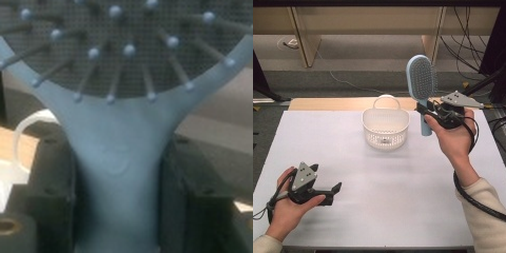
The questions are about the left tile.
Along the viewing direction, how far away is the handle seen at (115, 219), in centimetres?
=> 9.1
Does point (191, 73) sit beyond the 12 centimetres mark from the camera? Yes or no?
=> no
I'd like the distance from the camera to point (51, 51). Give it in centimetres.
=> 8.5
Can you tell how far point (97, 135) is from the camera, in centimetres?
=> 8.9
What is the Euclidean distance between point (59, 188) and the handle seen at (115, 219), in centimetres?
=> 2.0
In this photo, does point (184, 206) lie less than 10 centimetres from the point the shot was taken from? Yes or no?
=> yes
